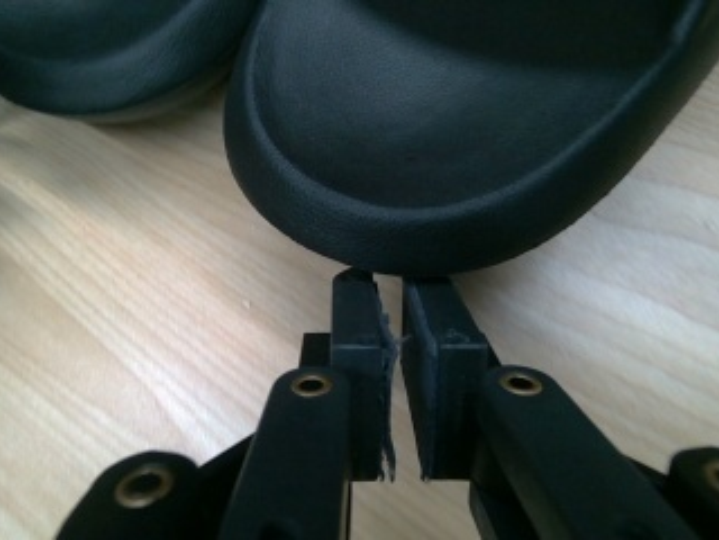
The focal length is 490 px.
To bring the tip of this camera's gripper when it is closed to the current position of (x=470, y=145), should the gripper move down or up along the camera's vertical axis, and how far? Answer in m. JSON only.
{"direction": "up", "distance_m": 0.028}

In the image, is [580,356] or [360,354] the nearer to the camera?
[360,354]

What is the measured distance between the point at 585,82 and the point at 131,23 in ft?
0.356

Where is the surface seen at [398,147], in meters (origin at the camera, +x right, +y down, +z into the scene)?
(0.007, -0.022, 0.087)

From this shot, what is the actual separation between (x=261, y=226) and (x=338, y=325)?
0.065 meters

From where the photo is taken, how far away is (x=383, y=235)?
3.28 inches

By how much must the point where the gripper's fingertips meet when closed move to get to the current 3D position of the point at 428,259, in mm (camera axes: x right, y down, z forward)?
(6, -8, -28)

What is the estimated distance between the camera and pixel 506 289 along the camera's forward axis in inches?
4.92

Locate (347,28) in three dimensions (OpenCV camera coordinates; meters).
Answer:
(-0.002, -0.047, 0.094)

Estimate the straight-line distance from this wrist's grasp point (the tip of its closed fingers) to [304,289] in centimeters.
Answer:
2.7

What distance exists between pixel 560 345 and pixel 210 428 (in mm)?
90

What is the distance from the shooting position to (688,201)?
12.7cm

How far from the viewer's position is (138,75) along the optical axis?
124 mm

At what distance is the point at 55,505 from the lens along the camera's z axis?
12.1 cm

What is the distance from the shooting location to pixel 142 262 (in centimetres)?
13.5

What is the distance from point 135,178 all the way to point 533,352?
4.73 inches

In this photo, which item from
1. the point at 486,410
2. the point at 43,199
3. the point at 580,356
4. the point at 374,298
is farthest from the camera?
the point at 43,199

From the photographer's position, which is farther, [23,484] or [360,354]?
[23,484]

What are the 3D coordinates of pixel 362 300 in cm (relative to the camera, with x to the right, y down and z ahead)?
(0.1, 0.5, 8.5)

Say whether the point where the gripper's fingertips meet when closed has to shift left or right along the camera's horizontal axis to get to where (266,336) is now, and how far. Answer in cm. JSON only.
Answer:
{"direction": "left", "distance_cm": 3.0}

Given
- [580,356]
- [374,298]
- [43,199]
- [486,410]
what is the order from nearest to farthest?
1. [486,410]
2. [374,298]
3. [580,356]
4. [43,199]

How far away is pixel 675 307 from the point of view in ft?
0.397

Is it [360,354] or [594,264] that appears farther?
[594,264]

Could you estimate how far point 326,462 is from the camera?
5.4 cm

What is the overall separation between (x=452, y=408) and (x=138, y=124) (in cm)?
12.7

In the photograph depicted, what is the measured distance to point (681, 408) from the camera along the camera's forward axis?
0.378ft

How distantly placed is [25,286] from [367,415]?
117 millimetres
